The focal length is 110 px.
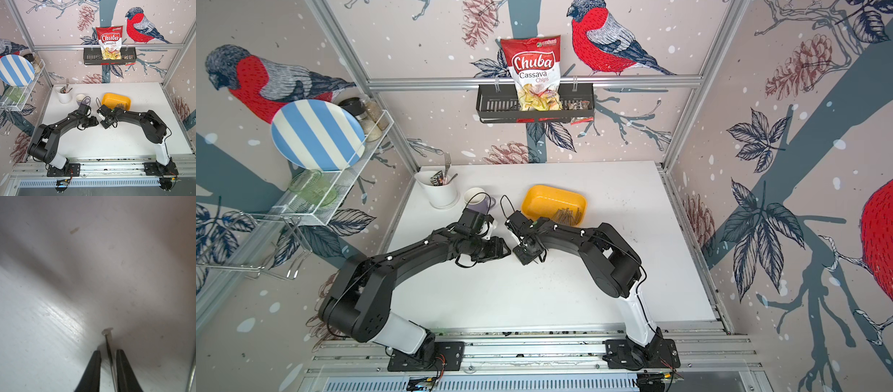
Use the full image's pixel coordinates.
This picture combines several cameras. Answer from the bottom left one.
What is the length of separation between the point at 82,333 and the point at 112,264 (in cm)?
4.6

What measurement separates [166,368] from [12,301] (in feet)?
0.37

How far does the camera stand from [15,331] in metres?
0.08

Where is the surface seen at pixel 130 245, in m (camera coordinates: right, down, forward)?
(0.019, -0.027, 0.063)

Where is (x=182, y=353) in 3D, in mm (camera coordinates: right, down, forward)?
(57, 38, 70)

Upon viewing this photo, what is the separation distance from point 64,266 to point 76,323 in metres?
0.04

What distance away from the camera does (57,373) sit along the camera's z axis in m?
0.08

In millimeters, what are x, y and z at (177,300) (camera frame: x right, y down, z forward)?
(50, 4, 65)

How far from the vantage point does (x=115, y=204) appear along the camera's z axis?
0.06m

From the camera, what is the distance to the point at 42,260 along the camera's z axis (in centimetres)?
6.9

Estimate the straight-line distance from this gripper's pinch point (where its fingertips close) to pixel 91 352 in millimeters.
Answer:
26

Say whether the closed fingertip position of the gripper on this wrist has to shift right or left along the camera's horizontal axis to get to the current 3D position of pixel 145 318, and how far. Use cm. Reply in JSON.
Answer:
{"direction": "right", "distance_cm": 2.1}

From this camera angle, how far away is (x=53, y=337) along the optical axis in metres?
0.08

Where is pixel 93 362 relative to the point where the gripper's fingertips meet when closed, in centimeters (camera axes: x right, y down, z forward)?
(-1.2, -1.1, -2.7)

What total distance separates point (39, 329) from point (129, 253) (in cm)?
7.5

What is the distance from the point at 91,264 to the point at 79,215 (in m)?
0.03

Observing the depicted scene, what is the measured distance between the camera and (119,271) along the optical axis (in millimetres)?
66

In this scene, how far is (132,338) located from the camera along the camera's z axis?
0.07 meters

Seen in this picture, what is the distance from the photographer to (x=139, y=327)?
0.07 meters

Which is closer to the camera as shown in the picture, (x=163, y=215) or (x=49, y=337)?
(x=163, y=215)

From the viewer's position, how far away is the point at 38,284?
7.3cm

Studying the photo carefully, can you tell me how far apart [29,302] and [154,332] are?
0.274 feet
